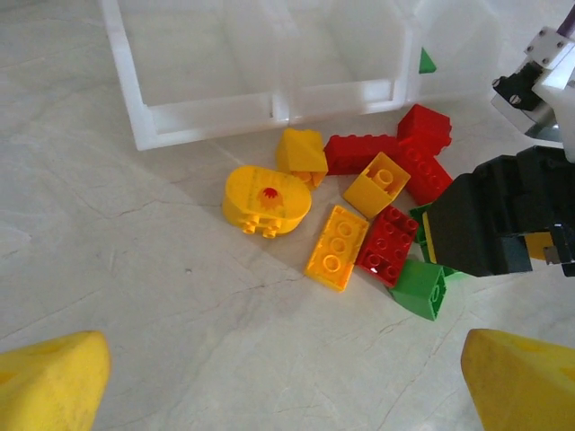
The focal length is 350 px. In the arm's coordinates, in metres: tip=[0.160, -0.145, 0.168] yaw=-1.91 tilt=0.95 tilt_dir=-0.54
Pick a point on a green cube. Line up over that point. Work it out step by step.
Green cube: pixel (420, 291)
Going straight down, the gripper lands at: (219, 377)
Gap right in the picture ≈ 0.138 m
Gap up in the picture ≈ 0.057 m
Picture right, in the arm's axes = (cos(yaw), sin(yaw)) = (cos(-1.91), sin(-1.91)) = (-0.333, -0.943)
Picture up, in the arm's axes = (-sin(yaw), cos(yaw)) = (0.943, -0.333)
Move = gap right * picture right + gap up * picture up = 0.138 * (-0.333, -0.943) + 0.057 * (0.943, -0.333) = (0.008, -0.149) m
New position = tip + move = (0.160, -0.145) + (0.008, -0.149) = (0.168, -0.294) m
Distance to move = sqrt(0.008^2 + (-0.149)^2) = 0.149 m
Lined up before moving (within 0.02 m)? 0.149 >= 0.02, so no
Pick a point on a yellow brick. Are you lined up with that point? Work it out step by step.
Yellow brick: pixel (332, 260)
Going straight down, the gripper lands at: (219, 377)
Gap right in the picture ≈ 0.077 m
Gap up in the picture ≈ 0.081 m
Picture right, in the arm's axes = (cos(yaw), sin(yaw)) = (cos(-1.91), sin(-1.91)) = (-0.333, -0.943)
Picture up, in the arm's axes = (-sin(yaw), cos(yaw)) = (0.943, -0.333)
Move = gap right * picture right + gap up * picture up = 0.077 * (-0.333, -0.943) + 0.081 * (0.943, -0.333) = (0.051, -0.100) m
New position = tip + move = (0.160, -0.145) + (0.051, -0.100) = (0.211, -0.245) m
Distance to move = sqrt(0.051^2 + (-0.100)^2) = 0.112 m
Lined up (within 0.02 m)? 0.112 >= 0.02, so no
